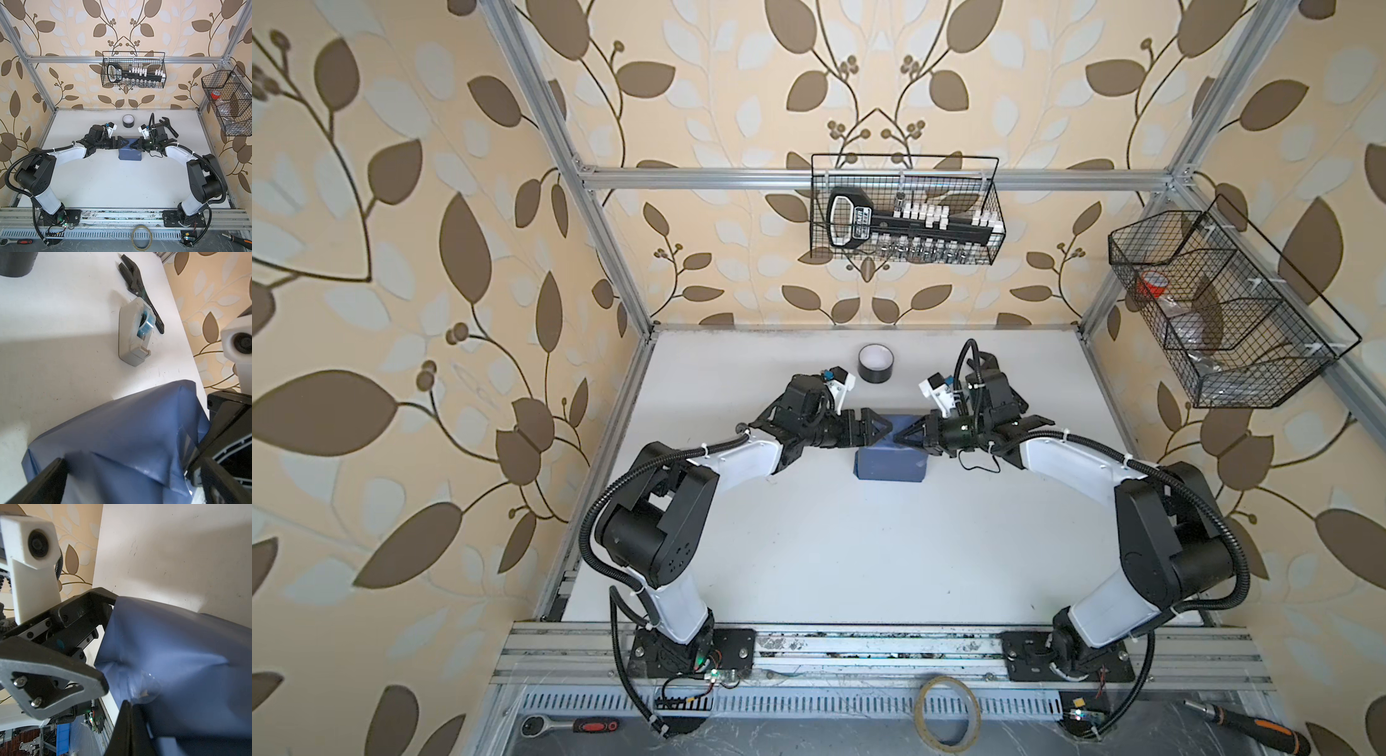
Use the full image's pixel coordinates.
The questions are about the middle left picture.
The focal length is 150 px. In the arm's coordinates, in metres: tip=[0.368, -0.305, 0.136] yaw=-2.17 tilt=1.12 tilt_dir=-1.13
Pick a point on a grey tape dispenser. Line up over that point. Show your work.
Grey tape dispenser: at (135, 331)
Spot straight below the gripper: (133, 467)
Offset right in the image ≈ 0.079 m
Offset up in the image ≈ 0.200 m
Image right, in the arm's axes = (cos(yaw), sin(yaw)) = (cos(-2.17), sin(-2.17)) = (-0.564, -0.826)
Image up, in the arm's axes = (-sin(yaw), cos(yaw)) = (0.826, -0.564)
Move = offset right × image right + offset up × image up = 0.079 × (-0.564, -0.826) + 0.200 × (0.826, -0.564) = (0.121, -0.178) m
Target = tip + move = (0.368, -0.305) + (0.121, -0.178) = (0.489, -0.483) m
Length of the move = √(0.121² + (-0.178)²) = 0.215 m
Lined up before moving (within 0.02 m)? 0.215 ≥ 0.02, so no
